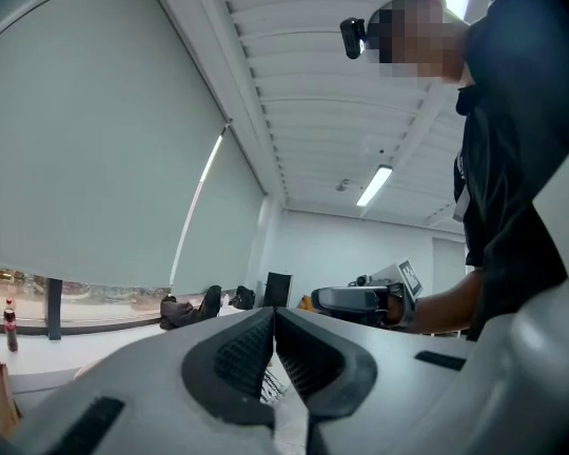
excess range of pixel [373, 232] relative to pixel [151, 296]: 2.6 metres
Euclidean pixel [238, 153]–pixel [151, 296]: 1.9 metres
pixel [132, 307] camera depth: 0.8 metres
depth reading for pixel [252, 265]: 2.8 metres
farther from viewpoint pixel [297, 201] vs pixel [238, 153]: pixel [297, 201]
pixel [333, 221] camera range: 3.8 metres
